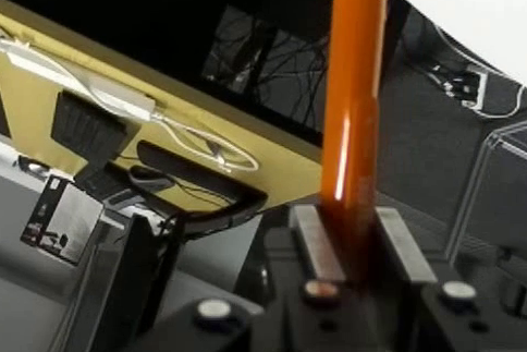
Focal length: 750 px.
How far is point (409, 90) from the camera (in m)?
2.570
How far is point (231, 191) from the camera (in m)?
1.470
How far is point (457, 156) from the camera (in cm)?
293.9
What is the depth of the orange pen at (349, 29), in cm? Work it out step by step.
Actual size ≈ 1.1 cm
Edge pixels: (330, 28), (385, 32)
Size in the image = √((385 − 330)² + (32 − 28)²) = 55 px
Depth = focal length × actual size / size in the image = 750 × 1.1 / 55 = 15.0 cm
